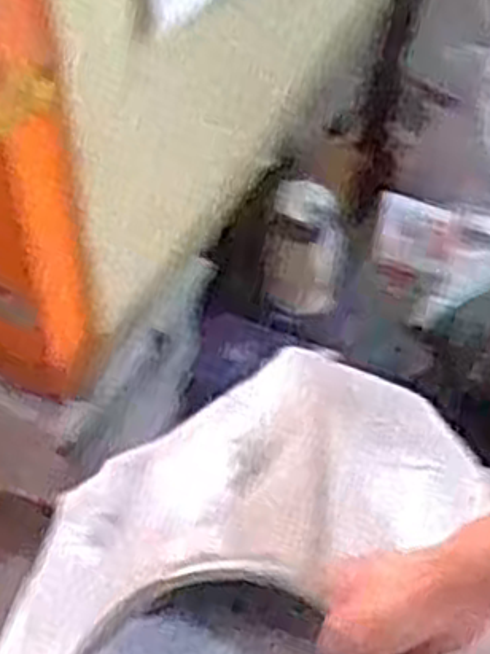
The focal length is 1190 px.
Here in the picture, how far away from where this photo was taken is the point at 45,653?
0.59 metres

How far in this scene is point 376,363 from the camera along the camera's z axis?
7.321ft

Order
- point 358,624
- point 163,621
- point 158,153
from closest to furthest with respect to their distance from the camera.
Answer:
point 358,624
point 163,621
point 158,153

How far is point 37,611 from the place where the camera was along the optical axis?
0.59 metres

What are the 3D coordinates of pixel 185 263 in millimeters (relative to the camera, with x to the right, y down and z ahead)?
(-99, -106, 2030)

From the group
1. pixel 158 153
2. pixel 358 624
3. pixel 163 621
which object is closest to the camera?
pixel 358 624

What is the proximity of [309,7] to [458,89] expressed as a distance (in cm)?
41.0

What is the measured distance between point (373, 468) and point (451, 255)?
1.72 m

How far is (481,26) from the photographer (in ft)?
6.92

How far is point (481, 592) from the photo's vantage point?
52.2 cm

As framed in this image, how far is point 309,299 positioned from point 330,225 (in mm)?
147

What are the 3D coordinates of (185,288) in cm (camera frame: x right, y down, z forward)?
(-9.9, -6.3, 201.8)

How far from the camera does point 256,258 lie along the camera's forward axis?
6.790ft

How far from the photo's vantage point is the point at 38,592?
1.947 feet

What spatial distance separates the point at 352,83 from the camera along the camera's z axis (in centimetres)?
216.3

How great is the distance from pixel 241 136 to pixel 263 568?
1.57 m

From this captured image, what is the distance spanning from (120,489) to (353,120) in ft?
5.41

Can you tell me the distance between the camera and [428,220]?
2328mm

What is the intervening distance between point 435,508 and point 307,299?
148.1 cm

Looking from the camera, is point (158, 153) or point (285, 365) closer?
point (285, 365)

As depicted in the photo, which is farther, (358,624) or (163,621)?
(163,621)

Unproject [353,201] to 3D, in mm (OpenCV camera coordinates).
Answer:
(204, -233, 2223)
